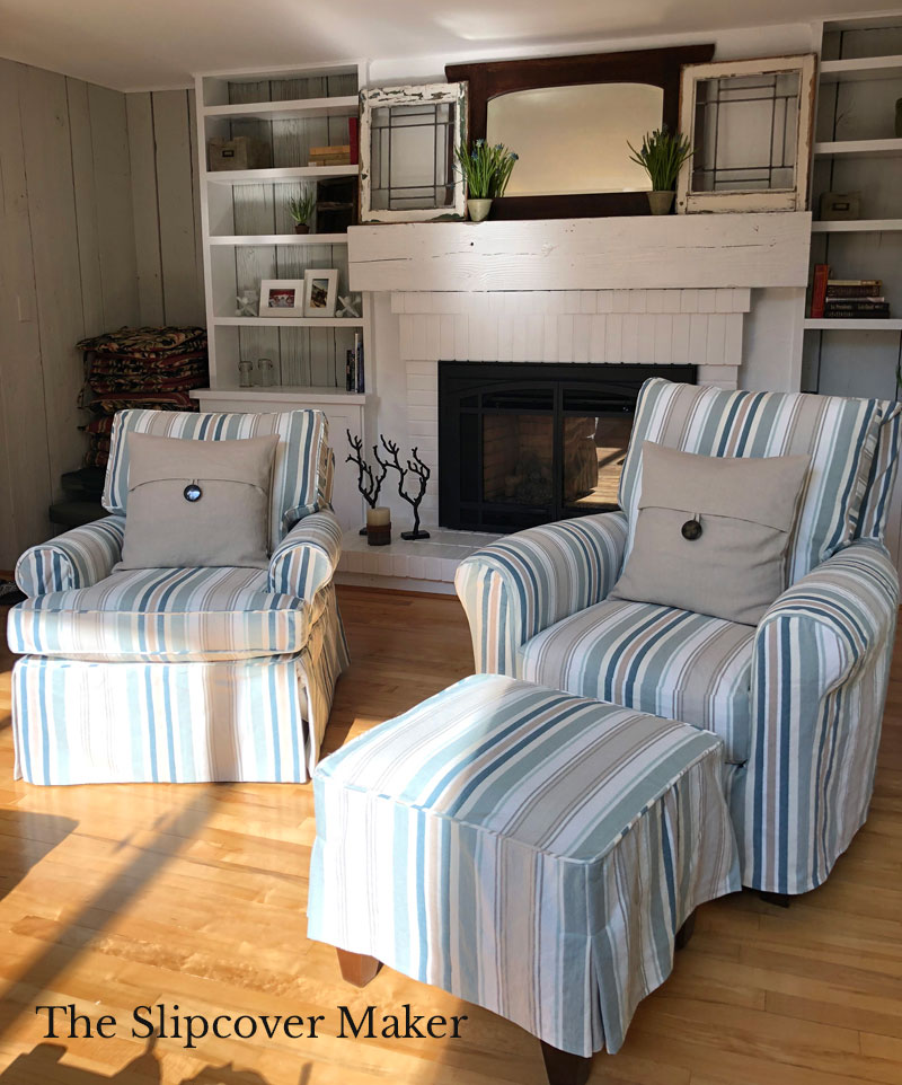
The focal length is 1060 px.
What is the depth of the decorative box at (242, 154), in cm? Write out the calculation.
Edge pixels: (207, 155), (270, 152)
True span ≈ 28.0 cm
Span in the image = √((270 - 207)² + (155 - 152)²) = 63 px
Distance = focal length · true span / span in the image = 1060 · 28.0 / 63 = 471.1 cm
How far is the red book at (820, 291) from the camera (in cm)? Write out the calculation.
Edge pixels: (821, 263), (815, 319)
True span ≈ 21.1 cm
Span in the image = √((821 - 815)² + (319 - 263)²) = 56 px
Distance = focal length · true span / span in the image = 1060 · 21.1 / 56 = 399.4 cm
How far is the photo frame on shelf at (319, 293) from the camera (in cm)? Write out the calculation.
Edge pixels: (321, 269), (321, 317)
True span ≈ 22.2 cm
Span in the image = 317 - 269 = 48 px
Distance = focal length · true span / span in the image = 1060 · 22.2 / 48 = 490.2 cm
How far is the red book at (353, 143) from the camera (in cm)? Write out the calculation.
Edge pixels: (354, 116), (354, 164)
True span ≈ 20.6 cm
Span in the image = 164 - 116 = 48 px
Distance = focal length · true span / span in the image = 1060 · 20.6 / 48 = 454.9 cm
